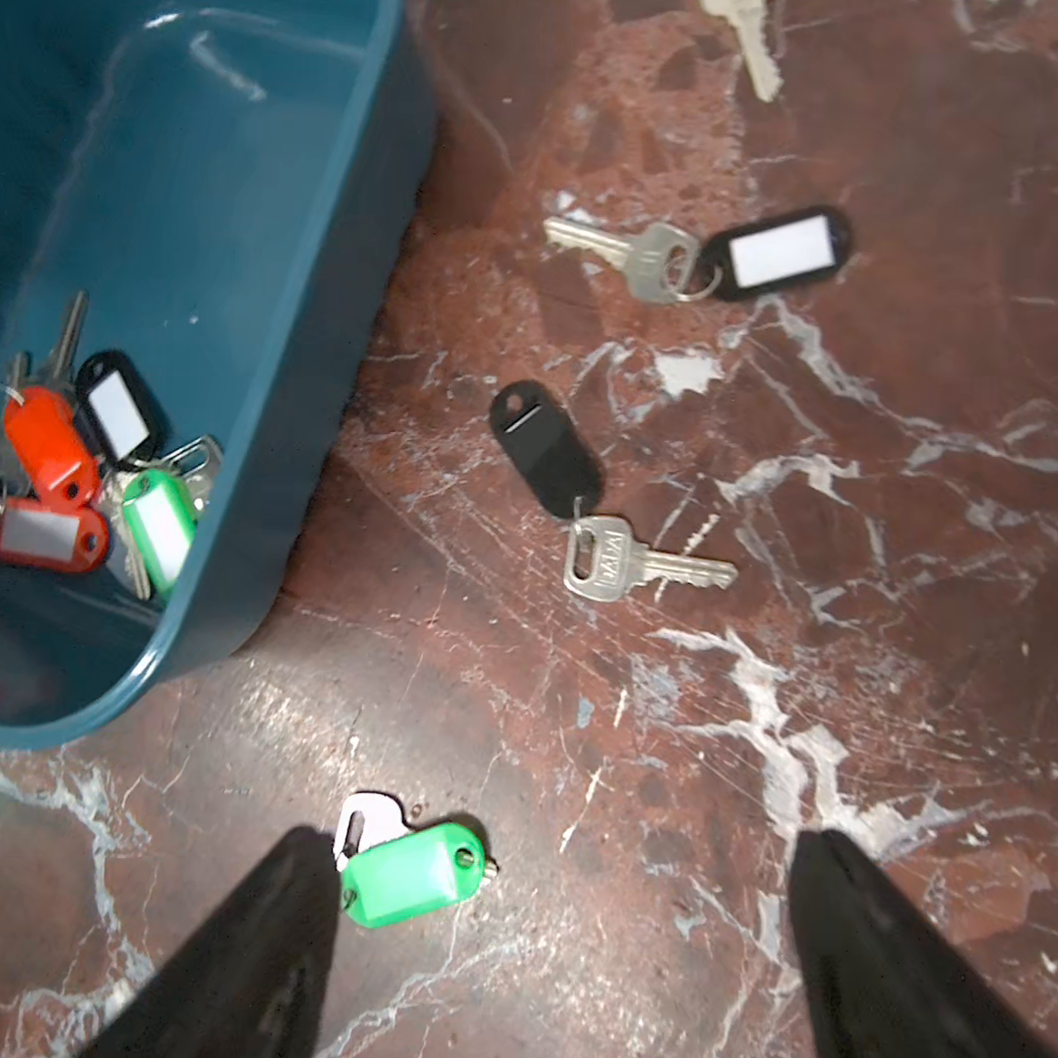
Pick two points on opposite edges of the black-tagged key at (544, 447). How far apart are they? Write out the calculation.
Real size ~ 4.9 cm
Edge pixels: (505, 387), (588, 514)
Apparent size = sqrt((588 - 505)**2 + (514 - 387)**2) = 152 px
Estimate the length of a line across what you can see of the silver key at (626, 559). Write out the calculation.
Real size ~ 4.5 cm
Edge pixels: (567, 559), (708, 559)
Apparent size = 708 - 567 = 141 px
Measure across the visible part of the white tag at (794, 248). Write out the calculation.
Real size ~ 3.1 cm
Edge pixels: (732, 265), (830, 239)
Apparent size = sqrt((830 - 732)**2 + (265 - 239)**2) = 101 px
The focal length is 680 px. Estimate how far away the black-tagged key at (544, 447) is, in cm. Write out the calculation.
Distance = focal length * real size / apparent size = 680 * 4.9 / 152 = 21.9 cm
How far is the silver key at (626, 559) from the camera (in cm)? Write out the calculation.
Distance = focal length * real size / apparent size = 680 * 4.5 / 141 = 21.7 cm
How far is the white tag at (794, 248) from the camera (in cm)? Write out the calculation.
Distance = focal length * real size / apparent size = 680 * 3.1 / 101 = 20.9 cm
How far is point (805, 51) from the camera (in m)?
0.228
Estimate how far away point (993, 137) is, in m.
0.215
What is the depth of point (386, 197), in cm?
20.7
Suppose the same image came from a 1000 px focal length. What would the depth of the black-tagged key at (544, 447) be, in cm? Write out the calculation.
Distance = focal length * real size / apparent size = 1000 * 4.9 / 152 = 32.2 cm
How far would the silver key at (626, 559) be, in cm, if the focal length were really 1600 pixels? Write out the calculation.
Distance = focal length * real size / apparent size = 1600 * 4.5 / 141 = 51.1 cm
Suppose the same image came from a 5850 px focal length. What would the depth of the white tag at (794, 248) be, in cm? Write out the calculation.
Distance = focal length * real size / apparent size = 5850 * 3.1 / 101 = 179.6 cm
